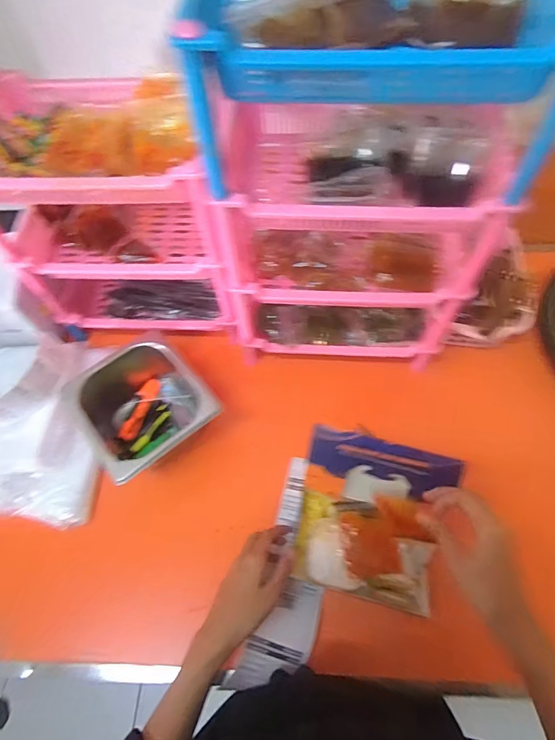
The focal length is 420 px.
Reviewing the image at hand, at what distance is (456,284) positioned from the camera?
1.685 feet

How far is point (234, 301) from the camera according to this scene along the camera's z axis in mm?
617

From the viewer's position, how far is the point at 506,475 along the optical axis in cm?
72.7

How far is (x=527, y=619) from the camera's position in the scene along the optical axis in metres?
0.37

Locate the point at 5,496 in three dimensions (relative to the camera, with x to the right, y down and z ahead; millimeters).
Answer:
(-385, 179, 600)

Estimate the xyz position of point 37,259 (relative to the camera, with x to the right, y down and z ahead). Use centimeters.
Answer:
(-35.0, -16.0, 61.8)

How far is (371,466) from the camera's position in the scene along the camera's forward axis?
498 mm

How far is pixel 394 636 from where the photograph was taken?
23.69 inches

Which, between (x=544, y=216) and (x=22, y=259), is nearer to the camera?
(x=22, y=259)

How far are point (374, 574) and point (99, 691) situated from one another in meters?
1.25

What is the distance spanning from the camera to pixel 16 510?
580mm

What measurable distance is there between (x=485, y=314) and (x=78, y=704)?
1529 mm

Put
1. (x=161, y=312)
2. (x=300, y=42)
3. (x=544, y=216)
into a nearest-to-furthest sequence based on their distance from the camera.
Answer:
(x=300, y=42), (x=161, y=312), (x=544, y=216)

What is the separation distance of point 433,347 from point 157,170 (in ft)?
1.47

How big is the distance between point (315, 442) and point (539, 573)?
449mm

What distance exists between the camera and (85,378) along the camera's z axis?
1.958ft

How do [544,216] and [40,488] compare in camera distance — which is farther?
[544,216]

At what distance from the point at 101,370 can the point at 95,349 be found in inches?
5.60

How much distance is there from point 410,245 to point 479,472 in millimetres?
435

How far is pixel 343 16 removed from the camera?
1.210 ft

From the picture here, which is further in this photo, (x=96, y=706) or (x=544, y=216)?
(x=96, y=706)

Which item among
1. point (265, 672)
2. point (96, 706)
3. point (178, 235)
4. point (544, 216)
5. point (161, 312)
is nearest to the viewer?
point (265, 672)

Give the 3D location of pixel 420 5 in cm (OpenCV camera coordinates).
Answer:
(12.2, -31.1, 36.2)
